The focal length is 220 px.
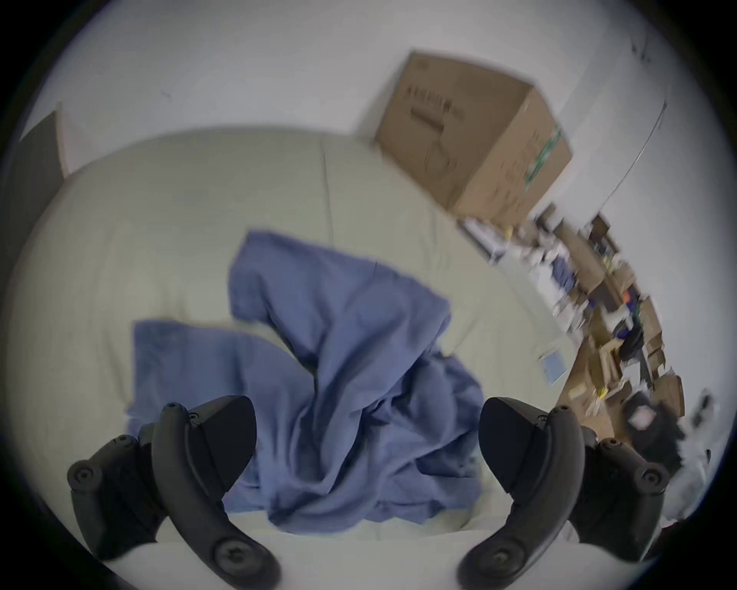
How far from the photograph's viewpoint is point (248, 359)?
0.193m

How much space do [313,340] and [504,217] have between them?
880 mm

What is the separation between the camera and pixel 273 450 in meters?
0.152

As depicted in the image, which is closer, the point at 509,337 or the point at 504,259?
the point at 509,337

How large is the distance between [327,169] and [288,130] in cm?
35.7

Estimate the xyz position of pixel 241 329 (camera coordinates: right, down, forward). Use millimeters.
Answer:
(-143, 38, 217)

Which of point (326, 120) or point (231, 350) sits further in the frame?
point (326, 120)

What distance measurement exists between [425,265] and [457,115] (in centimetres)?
55.1

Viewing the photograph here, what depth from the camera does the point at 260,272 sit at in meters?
0.249

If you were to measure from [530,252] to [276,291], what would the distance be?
2.260 ft

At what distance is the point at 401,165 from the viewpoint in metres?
0.738

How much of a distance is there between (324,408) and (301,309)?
4.43 inches

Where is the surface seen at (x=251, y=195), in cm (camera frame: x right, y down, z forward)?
(-21.9, -18.7, 34.1)

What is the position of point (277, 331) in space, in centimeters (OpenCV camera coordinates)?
(-10.4, 4.1, 23.4)

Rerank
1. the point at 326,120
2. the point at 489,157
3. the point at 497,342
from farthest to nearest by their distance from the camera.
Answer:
1. the point at 326,120
2. the point at 489,157
3. the point at 497,342

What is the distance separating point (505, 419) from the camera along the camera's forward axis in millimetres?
66

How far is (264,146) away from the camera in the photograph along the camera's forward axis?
477 millimetres

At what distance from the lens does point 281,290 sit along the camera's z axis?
0.809ft

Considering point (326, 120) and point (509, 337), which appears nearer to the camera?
point (509, 337)

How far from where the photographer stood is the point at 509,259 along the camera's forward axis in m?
0.538

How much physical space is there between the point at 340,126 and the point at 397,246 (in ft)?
2.555

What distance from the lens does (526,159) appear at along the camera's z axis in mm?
484

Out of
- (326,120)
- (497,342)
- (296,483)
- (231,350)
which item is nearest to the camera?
(296,483)
